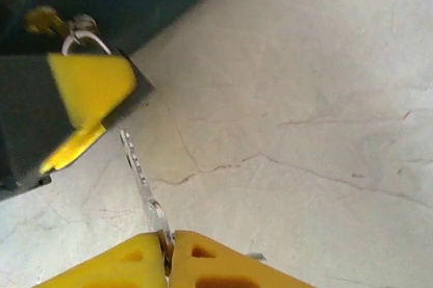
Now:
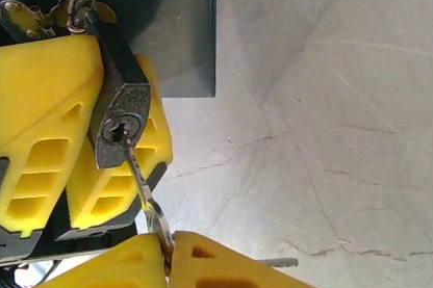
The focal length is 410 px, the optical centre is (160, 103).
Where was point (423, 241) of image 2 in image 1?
[249, 151]
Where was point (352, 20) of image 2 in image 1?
[207, 14]
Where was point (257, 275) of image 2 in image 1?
on the gripper
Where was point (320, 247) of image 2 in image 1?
[184, 176]
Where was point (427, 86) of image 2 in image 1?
[252, 53]
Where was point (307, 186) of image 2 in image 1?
[175, 134]
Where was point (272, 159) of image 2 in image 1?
[148, 121]
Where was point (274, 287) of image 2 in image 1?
on the gripper
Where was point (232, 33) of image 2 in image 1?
hidden
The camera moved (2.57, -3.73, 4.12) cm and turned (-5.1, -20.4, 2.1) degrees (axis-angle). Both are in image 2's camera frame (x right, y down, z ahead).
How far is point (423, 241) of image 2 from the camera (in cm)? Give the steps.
In image 1: (249, 151)
Lens distortion: small
Corrected for the turn = (249, 151) rotated by (5.1, 20.4, -2.1) degrees = (423, 112)
Parallax in y = 112 - 241 = -129 px
Pixels from centre = 112 - 103 = 9 px
Depth = (focal length × move down - pixels from centre × move ahead) / parallax = (410 × (-3.73) - 9 × 4.12) / (-129) = (-1529.3 - 37.08) / (-129) = -1566.38 / (-129) = 12.1 cm
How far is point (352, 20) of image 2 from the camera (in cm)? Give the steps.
In image 1: (207, 14)
Lens distortion: small
Corrected for the turn = (207, 14) rotated by (5.1, 20.4, -2.1) degrees = (367, -43)
Parallax in y = -43 - 20 = -63 px
Pixels from centre = -43 - 103 = -146 px
Depth = (focal length × move down - pixels from centre × move ahead) / parallax = (410 × (-3.73) - (-146) × 4.12) / (-63) = (-1529.3 - (-601.52)) / (-63) = -927.78 / (-63) = 14.7 cm
